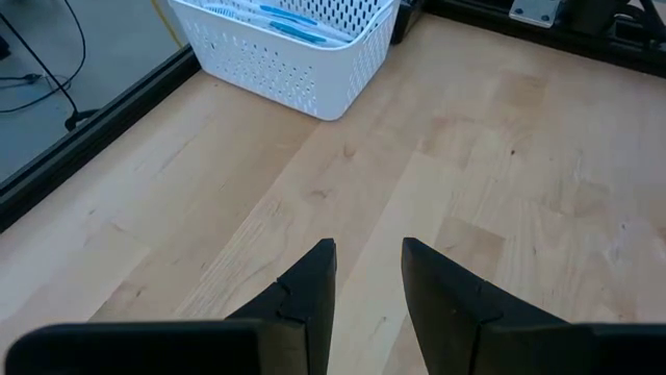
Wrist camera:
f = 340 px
Operator: Tell me the distance from the viewpoint to the basket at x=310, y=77.
[A] 0.185 meters [B] 0.281 meters [C] 0.122 meters [D] 0.427 meters
Robot: B
Operator: Tell me the distance from the viewpoint to the toothbrush at x=319, y=27.
[A] 0.355 meters [B] 0.196 meters
Robot: A
Operator: How far do I shift left or right to line up with the basket?
[A] right by 0.032 meters [B] left by 0.032 meters
Robot: B
Operator: Aligning with the toothbrush at x=319, y=27. Lateral correction? Vertical correction?
[A] left by 0.028 meters, then up by 0.096 meters [B] left by 0.028 meters, then down by 0.096 meters [C] right by 0.028 meters, then up by 0.096 meters [D] right by 0.028 meters, then down by 0.096 meters
Robot: A
Operator: To aim straight at the basket, how far up or down in the gripper's frame should the gripper travel?
[A] up by 0.048 meters [B] down by 0.048 meters
Robot: A
